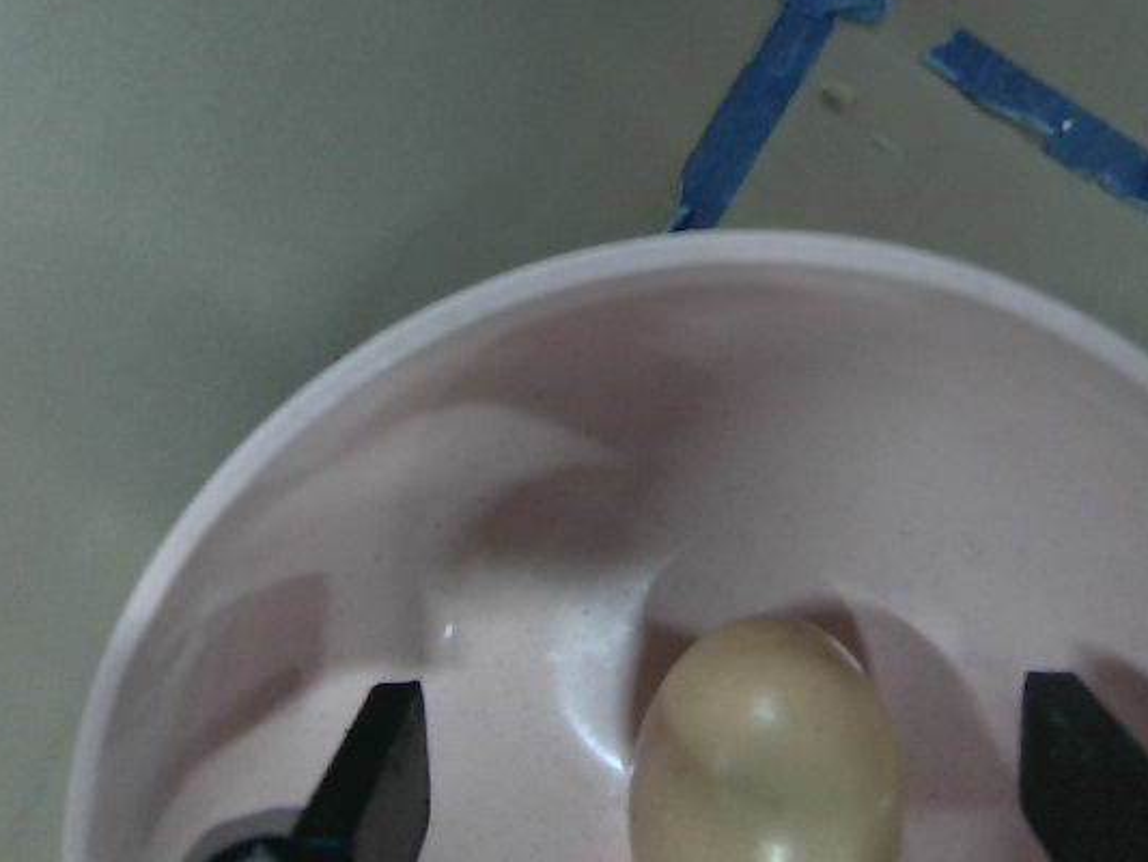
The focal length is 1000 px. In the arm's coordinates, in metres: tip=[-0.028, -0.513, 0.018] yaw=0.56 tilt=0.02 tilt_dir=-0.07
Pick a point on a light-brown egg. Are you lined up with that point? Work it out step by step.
Light-brown egg: pixel (763, 744)
Where the gripper would land: (716, 705)
Error right in the picture ≈ 0.006 m
Error up in the picture ≈ 0.001 m
Picture right, in the arm's axes = (cos(yaw), sin(yaw)) = (cos(0.56), sin(0.56)) = (0.847, 0.531)
Picture up, in the arm's axes = (-sin(yaw), cos(yaw)) = (-0.531, 0.847)
Move = error right × picture right + error up × picture up = 0.006 × (0.847, 0.531) + 0.001 × (-0.531, 0.847) = (0.005, 0.004) m
New position = tip + move = (-0.028, -0.513) + (0.005, 0.004) = (-0.023, -0.509) m
Length of the move = √(0.005² + 0.004²) = 0.006 m
Lined up (within 0.02 m)? 0.006 < 0.02, so yes
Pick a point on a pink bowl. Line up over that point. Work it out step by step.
Pink bowl: pixel (593, 388)
Where the gripper would land: (716, 705)
Error right in the picture ≈ -0.019 m
Error up in the picture ≈ 0.053 m
Picture right, in the arm's axes = (cos(yaw), sin(yaw)) = (cos(0.56), sin(0.56)) = (0.847, 0.531)
Picture up, in the arm's axes = (-sin(yaw), cos(yaw)) = (-0.531, 0.847)
Move = error right × picture right + error up × picture up = -0.019 × (0.847, 0.531) + 0.053 × (-0.531, 0.847) = (-0.044, 0.035) m
New position = tip + move = (-0.028, -0.513) + (-0.044, 0.035) = (-0.072, -0.478) m
Length of the move = √((-0.044)² + 0.035²) = 0.056 m
Already lined up (within 0.02 m)? 0.056 ≥ 0.02, so no
